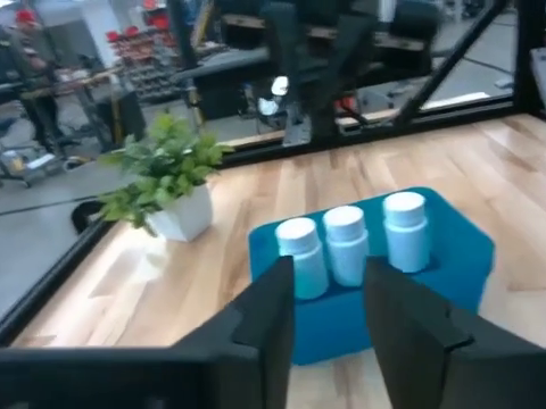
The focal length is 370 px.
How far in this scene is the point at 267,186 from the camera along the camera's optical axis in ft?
1.811

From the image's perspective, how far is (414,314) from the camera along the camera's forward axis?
69mm

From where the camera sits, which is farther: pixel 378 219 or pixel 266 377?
pixel 378 219

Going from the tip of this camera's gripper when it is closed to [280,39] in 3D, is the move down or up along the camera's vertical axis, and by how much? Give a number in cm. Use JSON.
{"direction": "up", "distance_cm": 13.7}

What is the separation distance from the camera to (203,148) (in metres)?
0.438

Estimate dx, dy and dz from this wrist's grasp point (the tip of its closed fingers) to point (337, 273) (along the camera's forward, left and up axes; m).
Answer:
(0.216, -0.040, -0.041)

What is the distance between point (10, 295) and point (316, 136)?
1869 mm

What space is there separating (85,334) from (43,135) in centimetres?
359.0

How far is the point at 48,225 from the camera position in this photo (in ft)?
7.989

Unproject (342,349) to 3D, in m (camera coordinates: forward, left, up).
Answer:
(0.264, -0.051, -0.106)

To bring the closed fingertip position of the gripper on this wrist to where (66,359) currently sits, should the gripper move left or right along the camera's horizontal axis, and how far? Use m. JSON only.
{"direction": "left", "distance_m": 0.037}

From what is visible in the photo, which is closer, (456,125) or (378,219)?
(378,219)

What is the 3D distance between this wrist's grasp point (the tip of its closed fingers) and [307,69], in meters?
0.190

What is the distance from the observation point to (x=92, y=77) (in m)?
3.361

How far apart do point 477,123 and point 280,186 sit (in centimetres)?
34.2

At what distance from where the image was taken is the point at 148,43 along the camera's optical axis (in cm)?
336.8

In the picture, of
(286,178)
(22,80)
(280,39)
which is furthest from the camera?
(22,80)

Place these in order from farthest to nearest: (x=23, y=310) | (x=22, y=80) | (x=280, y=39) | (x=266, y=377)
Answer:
1. (x=22, y=80)
2. (x=23, y=310)
3. (x=280, y=39)
4. (x=266, y=377)

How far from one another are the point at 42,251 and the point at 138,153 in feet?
6.873

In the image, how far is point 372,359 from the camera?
26.1cm

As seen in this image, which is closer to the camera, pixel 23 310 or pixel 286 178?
pixel 23 310

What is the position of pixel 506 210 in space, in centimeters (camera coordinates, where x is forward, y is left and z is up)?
(36.8, -24.4, -0.7)

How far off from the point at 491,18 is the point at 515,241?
1.291 feet

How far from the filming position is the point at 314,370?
26.2 centimetres

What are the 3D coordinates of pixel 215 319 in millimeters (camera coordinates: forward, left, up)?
(68, 10, -21)

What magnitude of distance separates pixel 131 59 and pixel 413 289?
150.63 inches

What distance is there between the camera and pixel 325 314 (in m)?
0.243
